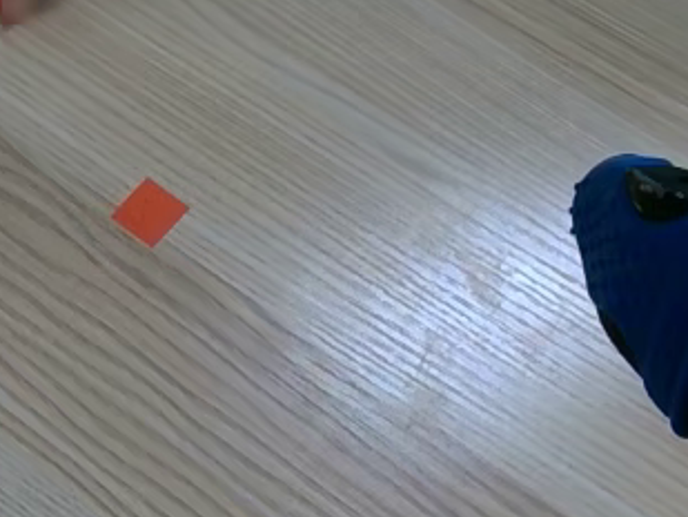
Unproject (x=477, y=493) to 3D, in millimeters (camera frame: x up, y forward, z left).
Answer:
(-76, 295, -43)

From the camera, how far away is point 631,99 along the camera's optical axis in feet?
1.203

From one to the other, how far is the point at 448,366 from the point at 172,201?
0.112m

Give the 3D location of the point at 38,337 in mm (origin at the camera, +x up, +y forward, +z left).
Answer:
(-25, 282, 99)

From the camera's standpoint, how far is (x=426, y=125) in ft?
1.117

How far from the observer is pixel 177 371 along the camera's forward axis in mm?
288

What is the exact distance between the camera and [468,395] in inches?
12.06

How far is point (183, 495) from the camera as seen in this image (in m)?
0.275

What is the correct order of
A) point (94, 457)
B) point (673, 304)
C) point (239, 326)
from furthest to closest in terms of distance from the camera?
point (239, 326) → point (94, 457) → point (673, 304)

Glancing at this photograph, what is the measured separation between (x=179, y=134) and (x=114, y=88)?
0.031m

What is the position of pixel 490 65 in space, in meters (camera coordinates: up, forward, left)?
(0.080, 0.357, -0.061)

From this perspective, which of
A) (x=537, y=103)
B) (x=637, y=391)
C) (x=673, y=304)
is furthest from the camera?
(x=537, y=103)

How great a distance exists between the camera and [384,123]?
0.337 m

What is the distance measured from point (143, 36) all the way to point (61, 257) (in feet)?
0.310

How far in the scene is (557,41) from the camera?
14.55 inches

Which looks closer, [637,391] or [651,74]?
[637,391]

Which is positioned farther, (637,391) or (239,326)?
(637,391)

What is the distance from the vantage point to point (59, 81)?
0.314m

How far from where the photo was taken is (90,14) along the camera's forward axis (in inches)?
12.86

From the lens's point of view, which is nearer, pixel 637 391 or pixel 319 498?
pixel 319 498

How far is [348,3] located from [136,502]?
208 millimetres

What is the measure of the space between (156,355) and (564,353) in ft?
0.469

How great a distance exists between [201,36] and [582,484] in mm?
213
